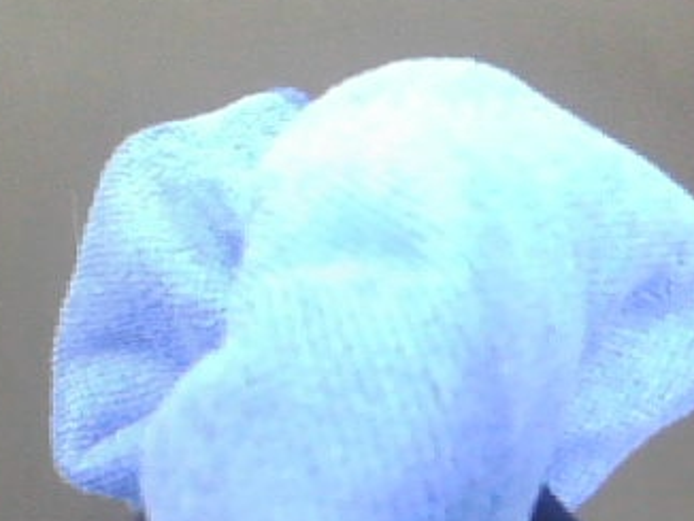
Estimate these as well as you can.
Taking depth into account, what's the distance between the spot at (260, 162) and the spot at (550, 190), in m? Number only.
0.031

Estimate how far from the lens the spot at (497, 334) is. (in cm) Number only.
9.8

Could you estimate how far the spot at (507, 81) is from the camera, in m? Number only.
0.121

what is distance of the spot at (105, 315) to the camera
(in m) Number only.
0.123

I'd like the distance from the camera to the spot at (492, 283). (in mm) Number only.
99

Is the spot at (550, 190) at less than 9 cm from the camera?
no

